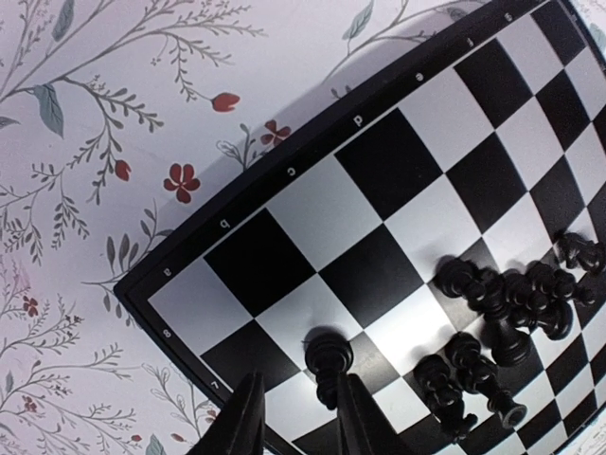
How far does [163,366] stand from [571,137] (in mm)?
235

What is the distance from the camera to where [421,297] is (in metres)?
0.124

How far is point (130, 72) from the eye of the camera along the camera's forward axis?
12.7 cm

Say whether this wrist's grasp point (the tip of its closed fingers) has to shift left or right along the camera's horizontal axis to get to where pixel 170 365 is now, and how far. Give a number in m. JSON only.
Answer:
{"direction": "left", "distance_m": 0.066}

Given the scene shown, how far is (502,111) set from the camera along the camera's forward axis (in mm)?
114

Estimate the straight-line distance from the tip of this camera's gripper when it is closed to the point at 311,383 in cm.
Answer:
3.9

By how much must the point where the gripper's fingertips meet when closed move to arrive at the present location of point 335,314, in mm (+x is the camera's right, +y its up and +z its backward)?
(14, 16, -31)

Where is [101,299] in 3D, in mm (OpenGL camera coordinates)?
(-101, -39, -141)

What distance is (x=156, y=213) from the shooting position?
135 millimetres

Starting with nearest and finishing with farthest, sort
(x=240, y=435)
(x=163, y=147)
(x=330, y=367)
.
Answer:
(x=240, y=435) < (x=330, y=367) < (x=163, y=147)

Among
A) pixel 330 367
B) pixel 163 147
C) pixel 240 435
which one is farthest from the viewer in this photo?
pixel 163 147

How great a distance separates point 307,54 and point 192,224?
8.6cm

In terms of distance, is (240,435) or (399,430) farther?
(399,430)

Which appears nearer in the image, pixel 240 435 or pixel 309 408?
pixel 240 435

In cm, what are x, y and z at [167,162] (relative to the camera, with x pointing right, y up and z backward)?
(-5.9, 2.7, -13.3)

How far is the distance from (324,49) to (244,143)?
0.178 ft

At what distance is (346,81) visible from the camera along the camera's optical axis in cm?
12.9

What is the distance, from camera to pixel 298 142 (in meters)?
0.116

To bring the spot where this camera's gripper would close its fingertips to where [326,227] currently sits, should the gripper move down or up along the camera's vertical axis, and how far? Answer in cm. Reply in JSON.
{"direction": "up", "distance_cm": 5.0}

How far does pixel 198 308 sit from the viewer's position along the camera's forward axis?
0.124 meters

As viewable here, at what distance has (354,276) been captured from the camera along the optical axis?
0.122 metres

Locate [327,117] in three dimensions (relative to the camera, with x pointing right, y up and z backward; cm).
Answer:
(1.0, 3.9, -11.5)

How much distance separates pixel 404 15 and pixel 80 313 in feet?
0.728

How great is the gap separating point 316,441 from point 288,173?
0.126m

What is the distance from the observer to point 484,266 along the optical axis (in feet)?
0.402

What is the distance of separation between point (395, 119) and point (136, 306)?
13.0 cm
